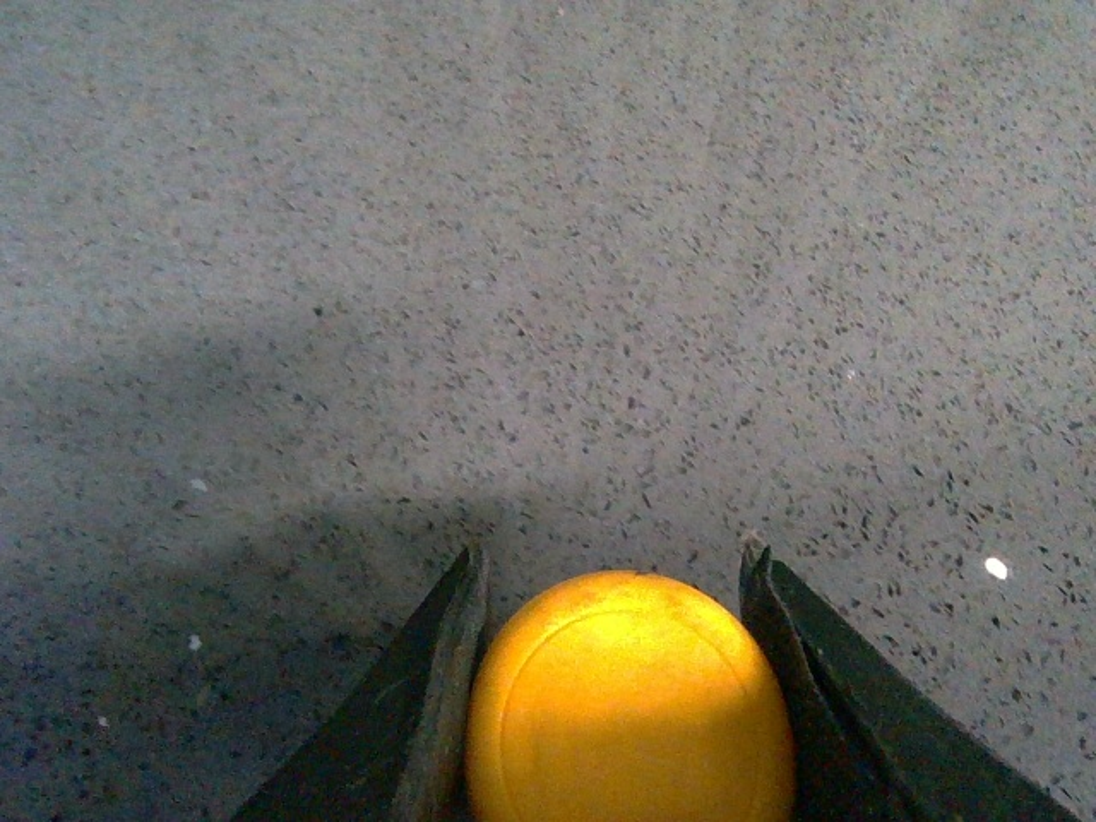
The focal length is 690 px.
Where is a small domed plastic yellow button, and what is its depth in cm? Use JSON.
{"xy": [629, 702], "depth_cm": 7.6}
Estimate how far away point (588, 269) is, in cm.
20.4
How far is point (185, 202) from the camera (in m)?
0.216
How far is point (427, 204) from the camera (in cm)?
21.7
